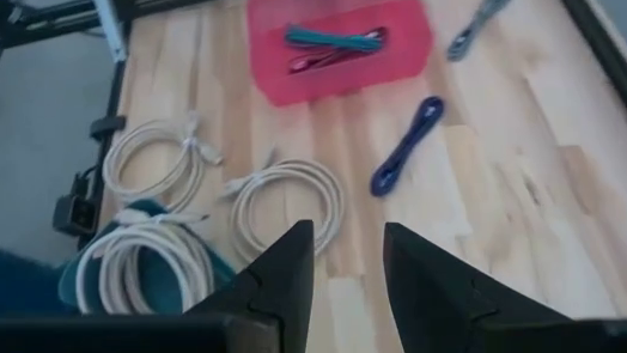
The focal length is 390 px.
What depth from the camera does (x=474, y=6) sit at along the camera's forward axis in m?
0.611

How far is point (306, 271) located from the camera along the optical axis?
88 mm

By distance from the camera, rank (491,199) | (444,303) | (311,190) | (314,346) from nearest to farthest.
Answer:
(444,303) < (314,346) < (491,199) < (311,190)

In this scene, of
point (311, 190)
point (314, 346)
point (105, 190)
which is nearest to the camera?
point (314, 346)

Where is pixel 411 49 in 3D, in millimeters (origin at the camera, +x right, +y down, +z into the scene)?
(133, -173, 527)

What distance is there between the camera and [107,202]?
56.1 centimetres

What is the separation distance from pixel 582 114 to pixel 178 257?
520 millimetres

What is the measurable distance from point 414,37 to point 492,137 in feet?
0.671

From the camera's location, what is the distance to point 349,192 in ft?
1.666

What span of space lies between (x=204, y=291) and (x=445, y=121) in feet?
1.223

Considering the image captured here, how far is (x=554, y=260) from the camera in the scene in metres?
0.427

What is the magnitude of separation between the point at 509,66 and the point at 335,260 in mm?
369

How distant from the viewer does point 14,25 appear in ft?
2.459

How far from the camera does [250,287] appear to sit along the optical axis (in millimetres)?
68

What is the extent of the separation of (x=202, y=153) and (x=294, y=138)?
0.446 feet

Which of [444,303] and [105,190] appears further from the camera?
[105,190]

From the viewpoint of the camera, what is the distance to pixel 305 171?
1.736ft

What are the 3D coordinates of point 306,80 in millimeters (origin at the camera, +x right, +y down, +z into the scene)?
(-9, -134, 544)

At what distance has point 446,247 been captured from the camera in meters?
0.455

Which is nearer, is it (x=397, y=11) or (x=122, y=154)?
(x=122, y=154)

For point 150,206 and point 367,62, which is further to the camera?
point 367,62

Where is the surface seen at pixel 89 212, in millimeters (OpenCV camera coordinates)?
(-313, 50, 540)

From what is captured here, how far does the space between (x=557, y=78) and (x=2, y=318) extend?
2.057ft
